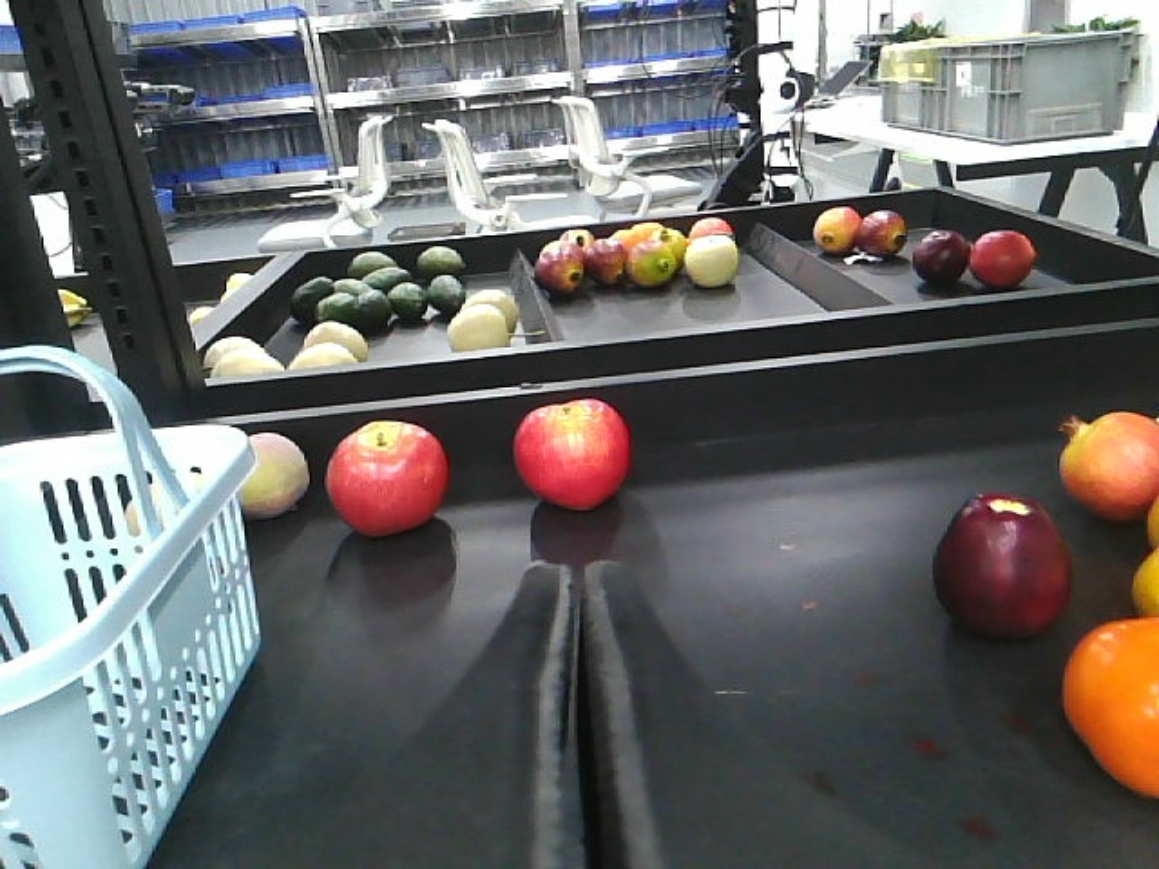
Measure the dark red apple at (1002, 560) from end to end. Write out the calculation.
Real size ≈ 8.4 cm
Edge pixels: (1002, 495), (1002, 638)
Size in pixels = 638 − 495 = 143 px
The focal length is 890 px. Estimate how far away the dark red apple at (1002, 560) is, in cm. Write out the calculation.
Depth = focal length × real size ÷ size in pixels = 890 × 8.4 ÷ 143 = 52.3 cm
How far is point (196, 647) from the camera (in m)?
0.499
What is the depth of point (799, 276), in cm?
136.0
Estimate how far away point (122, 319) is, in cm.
83.7
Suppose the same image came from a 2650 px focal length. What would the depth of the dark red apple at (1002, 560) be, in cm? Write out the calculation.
Depth = focal length × real size ÷ size in pixels = 2650 × 8.4 ÷ 143 = 155.7 cm
